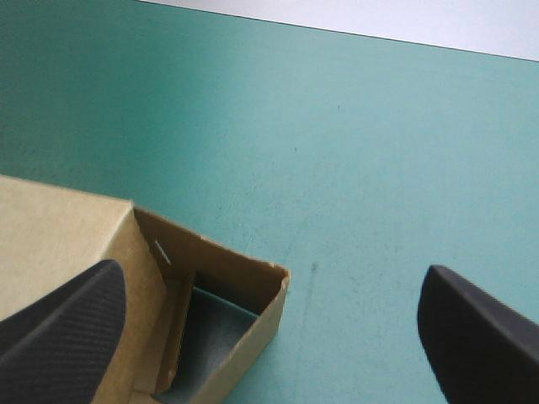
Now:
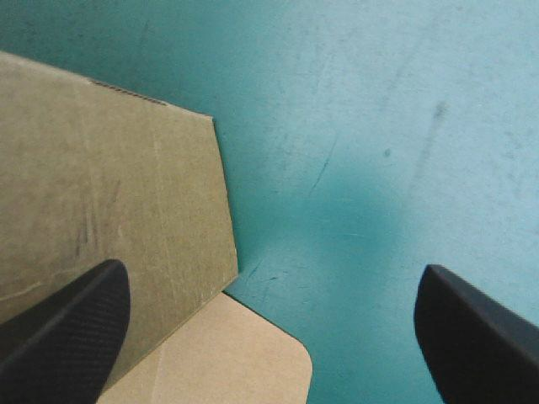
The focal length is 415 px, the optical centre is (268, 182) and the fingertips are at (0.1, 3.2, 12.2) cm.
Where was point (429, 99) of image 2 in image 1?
[307, 261]
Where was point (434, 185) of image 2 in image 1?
[318, 312]
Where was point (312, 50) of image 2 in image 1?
[241, 235]
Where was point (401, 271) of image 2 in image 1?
[305, 373]
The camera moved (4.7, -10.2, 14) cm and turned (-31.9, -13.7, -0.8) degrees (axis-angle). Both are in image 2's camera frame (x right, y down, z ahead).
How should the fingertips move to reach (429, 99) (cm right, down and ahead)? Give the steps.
In image 1: (307, 261)
Lens distortion: small
Without the rotation = (307, 261) rotated by (31.9, 13.7, 0.8) degrees = (420, 20)
Shift in y = 20 - 99 = -79 px
Pixels from centre = 20 - 182 = -162 px
Depth = (focal length * move down - pixels from centre * move ahead) / shift = (415 * (-10.2) - (-162) * 14) / (-79) = (-4233 - (-2268)) / (-79) = -1965 / (-79) = 24.9 cm
Right of the camera = (x - centre x) * depth / focal length = (429 - 268) * 24.9 / 415 = 9.7 cm
Down from the camera = (y - centre y) * depth / focal length = (99 - 182) * 24.9 / 415 = -5.0 cm
Offset = (right, down, depth) - fingertips = (9.7, -5.0, 24.9) - (0.1, 3.2, 12.2) = (9.6, -8.2, 12.7) cm
If I closed now, would that point be between the fingertips? no
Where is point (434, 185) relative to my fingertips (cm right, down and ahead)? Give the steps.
In image 1: (318, 312)
Lens distortion: small
Without the rotation = (318, 312) rotated by (31.9, 13.7, 0.8) degrees = (424, 76)
Shift in y = 76 - 185 = -109 px
Pixels from centre = 76 - 182 = -106 px
Depth = (focal length * move down - pixels from centre * move ahead) / shift = (415 * (-10.2) - (-106) * 14) / (-109) = (-4233 - (-1484)) / (-109) = -2749 / (-109) = 25.2 cm
Right of the camera = (x - centre x) * depth / focal length = (434 - 268) * 25.2 / 415 = 10.1 cm
Down from the camera = (y - centre y) * depth / focal length = (185 - 182) * 25.2 / 415 = 0.2 cm
Offset = (right, down, depth) - fingertips = (10.1, 0.2, 25.2) - (0.1, 3.2, 12.2) = (10.0, -3.0, 13.0) cm
If I closed now, would that point be between the fingertips? no
